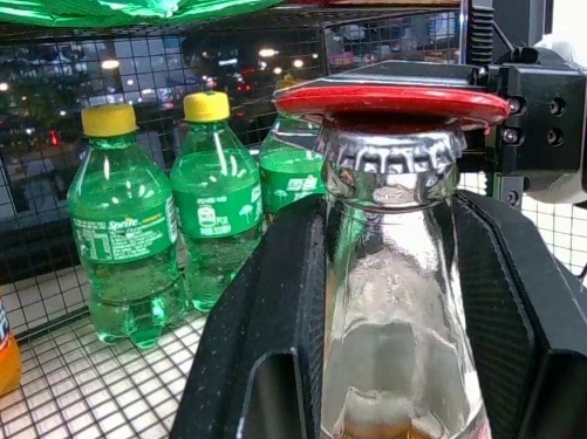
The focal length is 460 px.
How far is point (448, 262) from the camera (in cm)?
10.0
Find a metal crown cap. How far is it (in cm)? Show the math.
Location: (354, 148)
Opposite edges: (318, 147), (464, 148)
Size in pixels = sqrt((464 - 318)**2 + (148 - 147)**2) = 146 px
Actual size ~ 2.9 cm
Depth = focal length * actual size / size in pixels = 460 * 2.9 / 146 = 9.1 cm
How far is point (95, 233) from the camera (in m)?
0.28
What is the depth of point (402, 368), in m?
0.10
